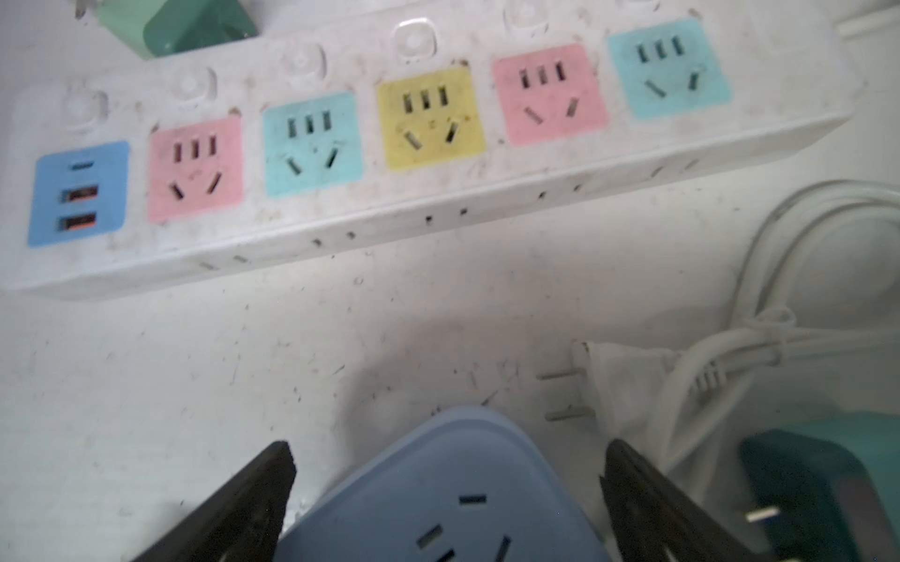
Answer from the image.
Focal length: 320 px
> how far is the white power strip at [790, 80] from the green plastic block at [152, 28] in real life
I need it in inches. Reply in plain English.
My estimate is 9.4 inches.
